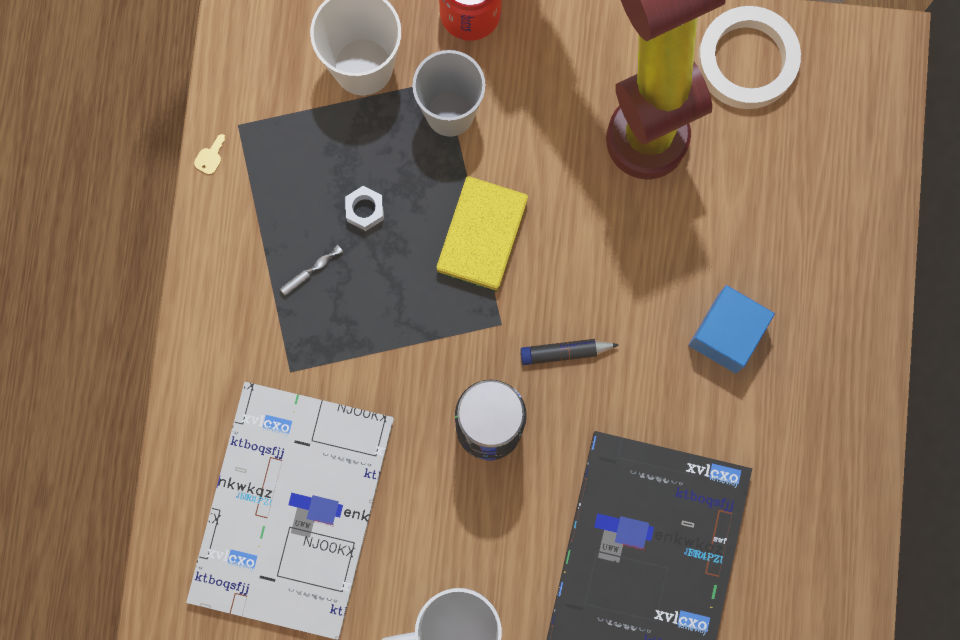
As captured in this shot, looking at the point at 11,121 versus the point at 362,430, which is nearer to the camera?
the point at 362,430

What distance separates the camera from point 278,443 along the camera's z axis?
1.675 m

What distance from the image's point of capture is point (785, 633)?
65.41 inches

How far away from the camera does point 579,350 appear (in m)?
1.687

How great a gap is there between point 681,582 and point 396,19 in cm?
64.0

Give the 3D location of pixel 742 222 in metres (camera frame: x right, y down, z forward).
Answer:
(0.280, -0.104, 1.728)

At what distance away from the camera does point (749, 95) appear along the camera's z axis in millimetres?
1725

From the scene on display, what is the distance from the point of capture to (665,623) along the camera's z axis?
1640mm

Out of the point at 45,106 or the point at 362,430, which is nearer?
the point at 362,430

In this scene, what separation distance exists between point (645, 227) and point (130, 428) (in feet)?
3.214

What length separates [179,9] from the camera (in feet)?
8.121

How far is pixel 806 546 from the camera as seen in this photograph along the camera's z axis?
65.95 inches

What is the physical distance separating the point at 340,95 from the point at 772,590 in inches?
27.28

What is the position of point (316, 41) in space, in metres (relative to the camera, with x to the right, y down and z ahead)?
(-0.166, -0.284, 1.652)

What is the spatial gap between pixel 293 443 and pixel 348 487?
0.073 metres

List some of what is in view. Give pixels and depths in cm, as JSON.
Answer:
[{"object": "jar", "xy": [490, 419], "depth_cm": 154.2}, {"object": "cup", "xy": [449, 91], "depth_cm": 174.4}]

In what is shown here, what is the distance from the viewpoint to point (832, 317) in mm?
1713
